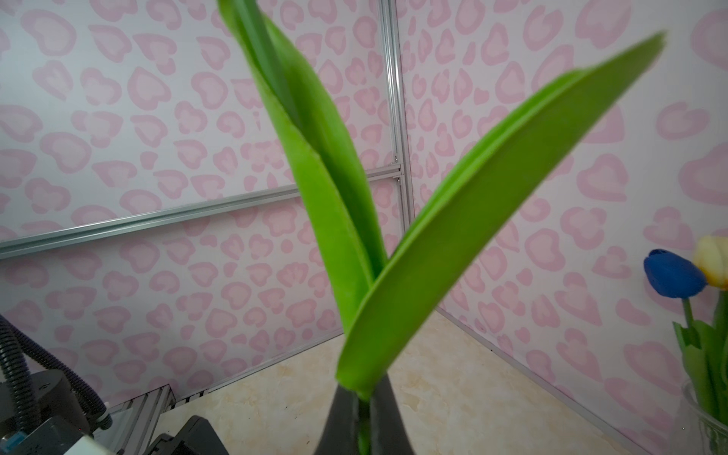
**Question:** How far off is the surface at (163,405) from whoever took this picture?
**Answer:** Approximately 0.585 meters.

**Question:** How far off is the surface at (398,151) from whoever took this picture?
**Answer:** Approximately 0.752 meters.

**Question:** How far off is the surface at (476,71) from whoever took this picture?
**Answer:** Approximately 0.507 meters.

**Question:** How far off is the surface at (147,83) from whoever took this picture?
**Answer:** Approximately 0.525 meters.

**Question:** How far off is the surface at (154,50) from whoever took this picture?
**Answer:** Approximately 0.521 meters.

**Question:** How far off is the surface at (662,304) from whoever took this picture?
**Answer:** Approximately 0.331 meters.

